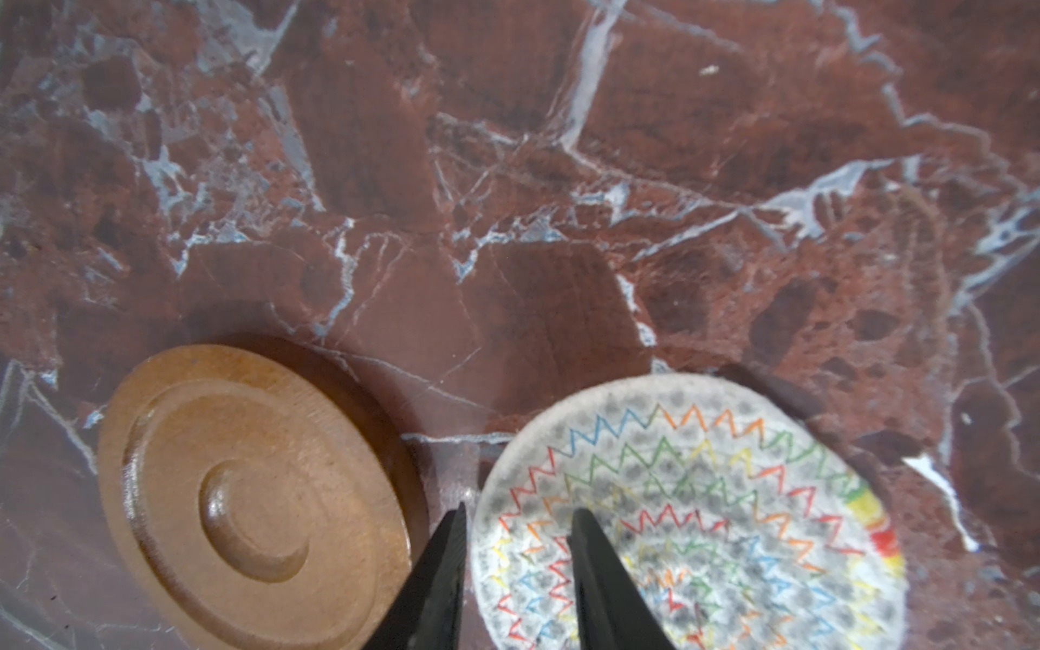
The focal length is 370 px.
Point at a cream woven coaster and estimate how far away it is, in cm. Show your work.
Position in the image: (703, 507)
Edges: (476, 512), (886, 512)
Size in pixels = 886 - 476 = 410 px
Actual size ≈ 9.7 cm
Depth = focal length * actual size / size in pixels = 370 * 9.7 / 410 = 8.8 cm
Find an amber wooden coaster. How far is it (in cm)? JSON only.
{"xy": [253, 494], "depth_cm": 11.3}
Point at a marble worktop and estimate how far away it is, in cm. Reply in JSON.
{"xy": [507, 168], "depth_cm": 8.8}
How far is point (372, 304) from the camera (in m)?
0.101
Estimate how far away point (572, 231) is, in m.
0.088
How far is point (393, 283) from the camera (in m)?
0.099
